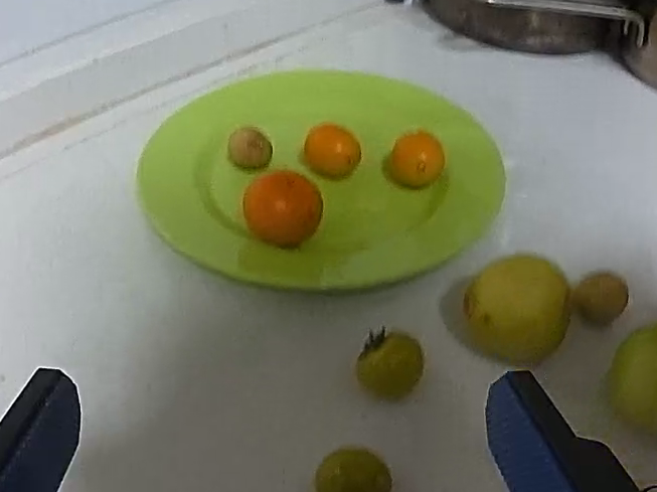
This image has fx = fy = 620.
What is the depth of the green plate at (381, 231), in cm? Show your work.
True size ~ 22.0 cm
Edge pixels: (138, 180), (504, 180)
Apparent size = 504 - 138 = 366 px
Depth = focal length * true size / apparent size = 620 * 22.0 / 366 = 37.3 cm
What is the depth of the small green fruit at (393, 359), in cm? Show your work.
True size ~ 2.9 cm
Edge pixels: (375, 395), (406, 334)
Apparent size = sqrt((406 - 375)**2 + (395 - 334)**2) = 68 px
Depth = focal length * true size / apparent size = 620 * 2.9 / 68 = 26.4 cm
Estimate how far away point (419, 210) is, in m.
0.352
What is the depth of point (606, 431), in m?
0.237
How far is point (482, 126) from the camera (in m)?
0.435
